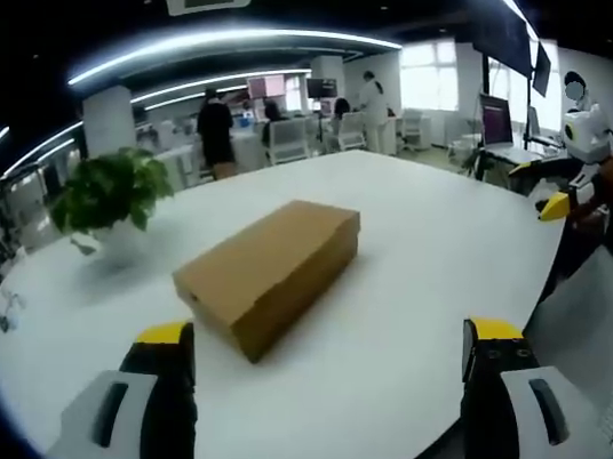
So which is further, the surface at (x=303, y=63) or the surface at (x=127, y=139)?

the surface at (x=303, y=63)

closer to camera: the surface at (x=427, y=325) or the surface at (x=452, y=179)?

the surface at (x=427, y=325)

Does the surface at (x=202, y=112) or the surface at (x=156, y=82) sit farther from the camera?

the surface at (x=156, y=82)

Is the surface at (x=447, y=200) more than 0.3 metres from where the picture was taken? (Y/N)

Y

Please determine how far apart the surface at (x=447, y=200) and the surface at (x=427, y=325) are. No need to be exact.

~0.5 metres

